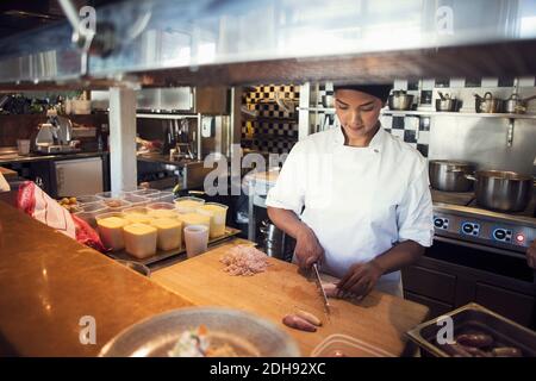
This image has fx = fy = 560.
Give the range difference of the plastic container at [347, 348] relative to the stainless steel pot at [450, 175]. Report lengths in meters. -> -1.60 meters, approximately.
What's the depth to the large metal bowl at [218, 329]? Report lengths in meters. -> It's roughly 1.13 meters from the lens.
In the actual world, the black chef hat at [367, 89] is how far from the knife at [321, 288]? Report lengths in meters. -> It comes to 0.63 meters.
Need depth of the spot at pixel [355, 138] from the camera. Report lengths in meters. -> Looks like 1.99 meters.
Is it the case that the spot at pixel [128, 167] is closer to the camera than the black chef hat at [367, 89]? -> No
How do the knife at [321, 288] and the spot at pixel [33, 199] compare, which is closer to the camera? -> Looks like the knife at [321, 288].
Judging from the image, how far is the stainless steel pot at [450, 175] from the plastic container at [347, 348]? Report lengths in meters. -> Looks like 1.83 meters.
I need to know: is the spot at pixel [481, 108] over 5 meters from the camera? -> No
